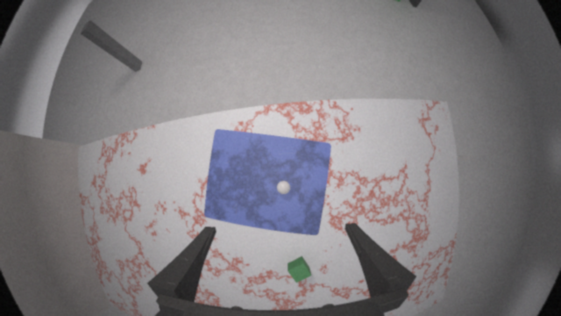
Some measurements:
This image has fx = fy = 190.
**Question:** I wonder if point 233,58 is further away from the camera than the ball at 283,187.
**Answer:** yes

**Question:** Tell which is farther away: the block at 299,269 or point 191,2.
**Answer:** point 191,2

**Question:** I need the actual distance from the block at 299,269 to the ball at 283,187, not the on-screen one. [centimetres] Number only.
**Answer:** 17.8

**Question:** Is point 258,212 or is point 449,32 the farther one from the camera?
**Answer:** point 449,32

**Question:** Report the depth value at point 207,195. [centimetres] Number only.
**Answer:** 39.2

